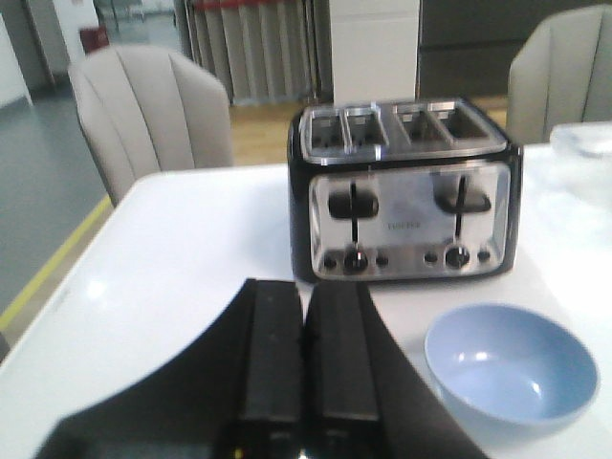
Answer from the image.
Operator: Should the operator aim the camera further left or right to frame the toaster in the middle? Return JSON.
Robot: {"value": "right"}
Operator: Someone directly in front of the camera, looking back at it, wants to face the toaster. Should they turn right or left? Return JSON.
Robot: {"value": "left"}
